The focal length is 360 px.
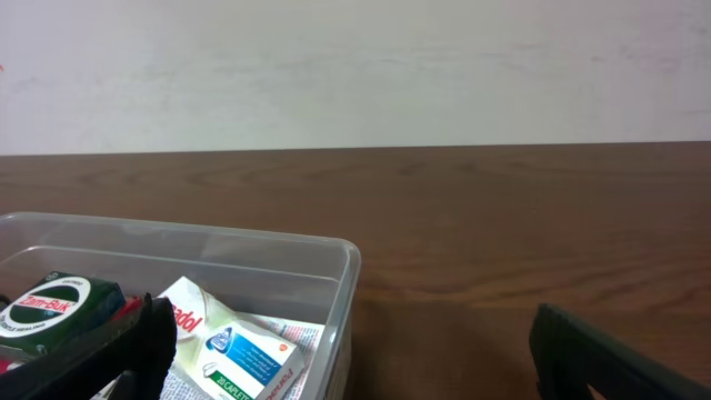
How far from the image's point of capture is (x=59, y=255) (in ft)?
1.015

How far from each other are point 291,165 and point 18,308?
1.257ft

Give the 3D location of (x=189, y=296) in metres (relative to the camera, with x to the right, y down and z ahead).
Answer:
(-0.118, 0.071, 0.260)

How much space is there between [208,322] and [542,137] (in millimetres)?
560

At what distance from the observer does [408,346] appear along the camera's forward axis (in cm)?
28.2

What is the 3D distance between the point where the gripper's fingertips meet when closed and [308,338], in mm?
180

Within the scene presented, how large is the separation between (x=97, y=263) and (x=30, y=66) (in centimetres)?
55.1

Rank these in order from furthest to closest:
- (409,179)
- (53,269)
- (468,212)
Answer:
(409,179) → (468,212) → (53,269)

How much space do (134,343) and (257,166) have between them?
1.753 ft

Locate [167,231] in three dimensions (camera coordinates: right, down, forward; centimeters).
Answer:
(-13.9, 2.5, 27.0)

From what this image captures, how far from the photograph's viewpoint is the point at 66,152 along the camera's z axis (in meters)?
0.707

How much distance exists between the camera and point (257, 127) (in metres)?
0.620

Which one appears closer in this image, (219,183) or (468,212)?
(468,212)

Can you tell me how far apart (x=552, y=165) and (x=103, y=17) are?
728 mm

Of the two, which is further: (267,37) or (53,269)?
(267,37)

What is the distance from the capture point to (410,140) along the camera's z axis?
607 millimetres

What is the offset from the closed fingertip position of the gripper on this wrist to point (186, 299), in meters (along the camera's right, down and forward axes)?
(-0.119, 0.038, 0.163)

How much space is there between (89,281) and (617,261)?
0.461m

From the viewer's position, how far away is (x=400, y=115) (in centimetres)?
58.6

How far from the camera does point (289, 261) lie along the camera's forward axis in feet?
0.841

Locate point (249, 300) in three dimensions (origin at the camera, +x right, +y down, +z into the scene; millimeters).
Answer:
(-81, 81, 285)

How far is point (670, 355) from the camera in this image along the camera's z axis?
0.258 meters

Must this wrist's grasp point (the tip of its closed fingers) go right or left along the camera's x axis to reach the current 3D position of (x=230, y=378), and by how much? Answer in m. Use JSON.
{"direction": "left", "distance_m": 0.070}

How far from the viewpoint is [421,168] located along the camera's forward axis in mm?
545

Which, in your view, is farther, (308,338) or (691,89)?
(691,89)

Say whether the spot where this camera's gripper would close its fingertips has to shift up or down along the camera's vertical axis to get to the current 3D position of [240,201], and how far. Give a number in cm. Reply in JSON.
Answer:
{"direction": "up", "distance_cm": 3.1}

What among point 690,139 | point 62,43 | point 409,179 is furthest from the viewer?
point 62,43
